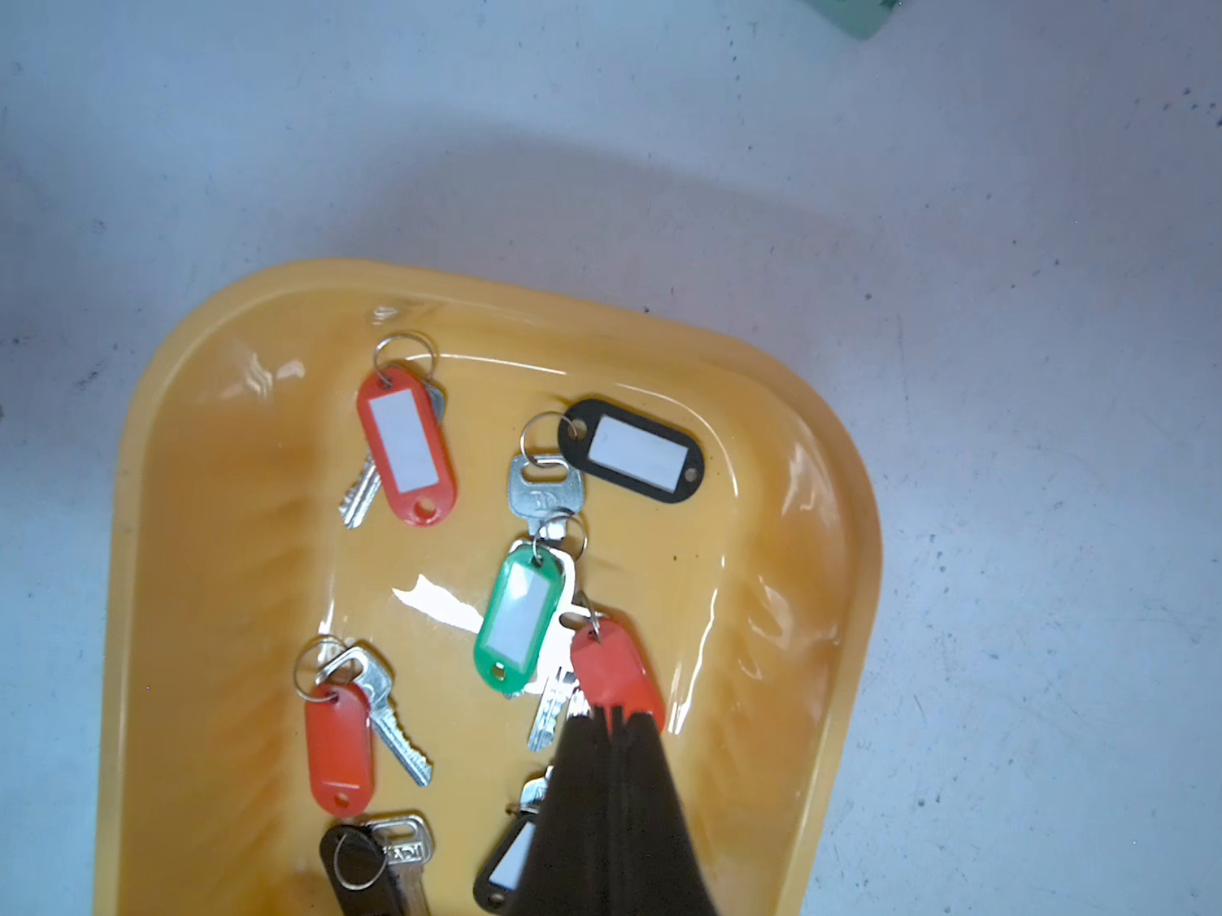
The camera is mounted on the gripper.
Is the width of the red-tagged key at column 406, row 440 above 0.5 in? Yes.
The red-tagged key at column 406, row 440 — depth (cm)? 17.4 cm.
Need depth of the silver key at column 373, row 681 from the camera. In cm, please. 18.8 cm.
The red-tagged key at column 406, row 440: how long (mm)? 49 mm.
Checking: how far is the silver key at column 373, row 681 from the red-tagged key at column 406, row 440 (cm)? 8.1 cm.
